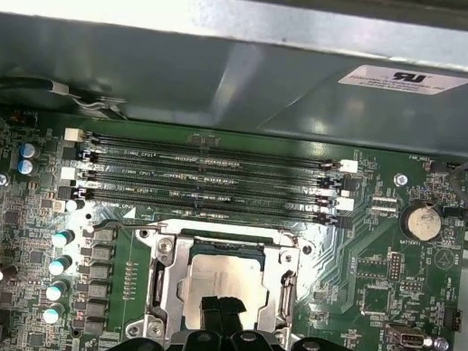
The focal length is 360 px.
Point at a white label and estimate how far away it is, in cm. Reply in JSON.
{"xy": [378, 77], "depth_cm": 9.9}
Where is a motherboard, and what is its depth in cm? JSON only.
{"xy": [103, 223], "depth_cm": 20.2}
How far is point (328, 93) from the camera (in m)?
0.119
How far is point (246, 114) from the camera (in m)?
0.163
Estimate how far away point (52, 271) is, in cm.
19.3
